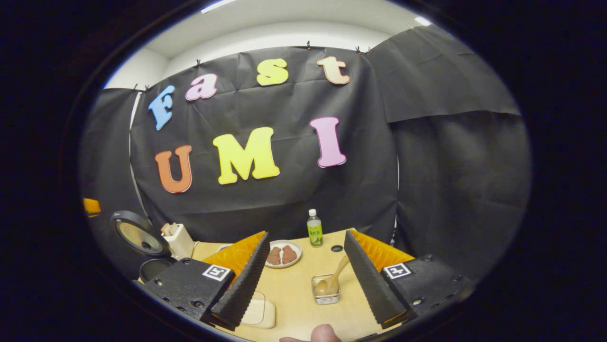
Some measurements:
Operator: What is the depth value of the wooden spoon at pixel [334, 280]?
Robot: Roughly 0.315m from the viewpoint.
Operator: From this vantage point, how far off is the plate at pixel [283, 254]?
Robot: 0.579m from the camera.
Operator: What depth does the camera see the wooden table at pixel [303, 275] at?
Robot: Looks like 0.444m.
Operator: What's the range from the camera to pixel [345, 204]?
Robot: 0.881m or so.
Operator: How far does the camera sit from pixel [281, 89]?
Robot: Depth: 0.787m.
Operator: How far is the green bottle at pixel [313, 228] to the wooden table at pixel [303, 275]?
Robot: Looks like 0.236m.
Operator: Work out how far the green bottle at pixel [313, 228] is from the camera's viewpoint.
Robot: 0.608m or so.
